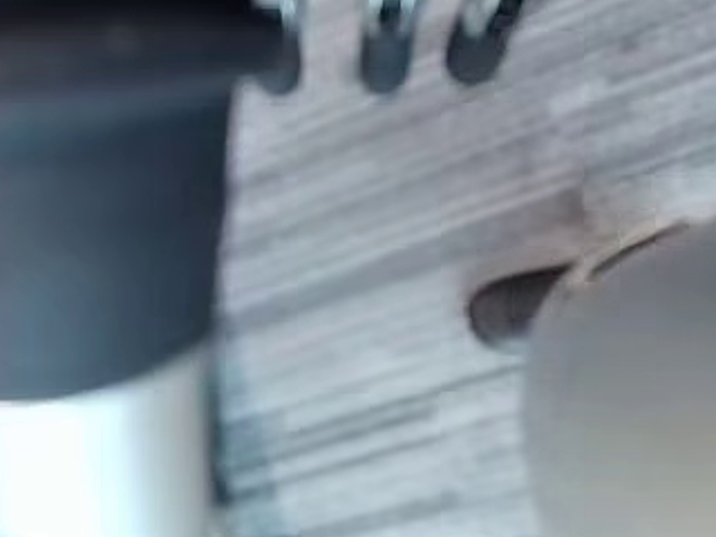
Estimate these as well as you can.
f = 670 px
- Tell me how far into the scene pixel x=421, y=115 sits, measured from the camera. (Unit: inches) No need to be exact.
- The camera is 24 inches from pixel x=421, y=115.
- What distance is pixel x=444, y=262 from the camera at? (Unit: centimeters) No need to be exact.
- Its depth is about 58 centimeters.
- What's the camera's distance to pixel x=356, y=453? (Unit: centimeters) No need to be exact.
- About 58 centimeters from the camera.
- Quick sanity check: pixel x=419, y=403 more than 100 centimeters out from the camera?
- Nope.
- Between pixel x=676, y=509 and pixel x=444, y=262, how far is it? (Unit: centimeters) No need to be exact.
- I'd say 44 centimeters.
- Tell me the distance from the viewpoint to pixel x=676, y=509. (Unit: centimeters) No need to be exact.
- Roughly 15 centimeters from the viewpoint.
